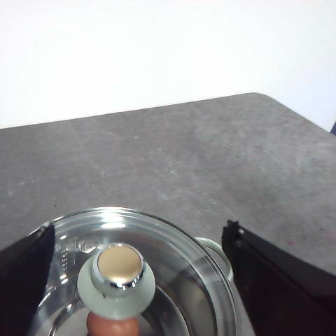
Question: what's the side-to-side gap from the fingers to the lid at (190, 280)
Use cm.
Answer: 5.8 cm to the right

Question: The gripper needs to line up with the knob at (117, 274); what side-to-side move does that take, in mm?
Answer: 18 mm to the left

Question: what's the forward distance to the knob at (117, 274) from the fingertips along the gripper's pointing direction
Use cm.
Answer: ~9.8 cm

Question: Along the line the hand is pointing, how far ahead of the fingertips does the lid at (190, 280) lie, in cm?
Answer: ~18.0 cm

